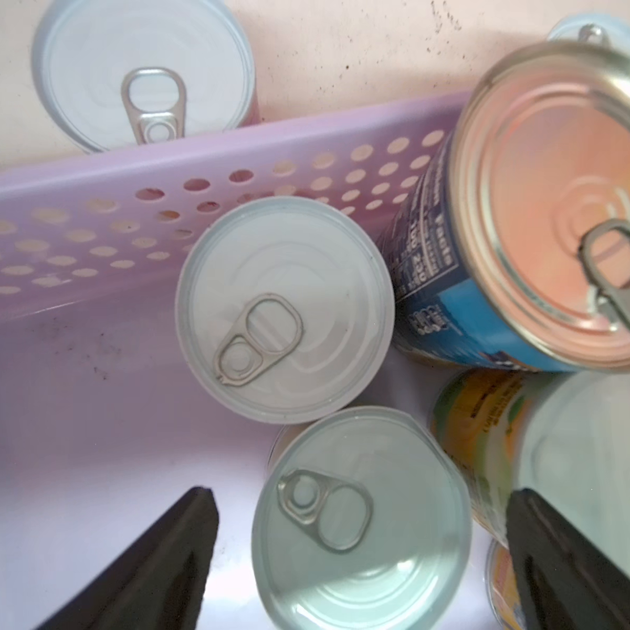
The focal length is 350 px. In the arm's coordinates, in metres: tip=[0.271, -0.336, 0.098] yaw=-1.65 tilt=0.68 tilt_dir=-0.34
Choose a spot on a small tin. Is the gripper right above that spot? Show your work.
Small tin: at (362, 524)
Where the gripper would land: (346, 482)
Gap right in the picture ≈ 0.006 m
Gap up in the picture ≈ -0.013 m
Picture right, in the arm's axes = (cos(yaw), sin(yaw)) = (cos(-1.65), sin(-1.65)) = (-0.079, -0.997)
Picture up, in the arm's axes = (-sin(yaw), cos(yaw)) = (0.997, -0.079)
Move = gap right × picture right + gap up × picture up = 0.006 × (-0.079, -0.997) + (-0.013) × (0.997, -0.079) = (-0.013, -0.005) m
Target = tip + move = (0.271, -0.336) + (-0.013, -0.005) = (0.258, -0.341) m
Length of the move = √((-0.013)² + (-0.005)²) = 0.014 m
Lined up (within 0.02 m)? 0.014 < 0.02, so yes
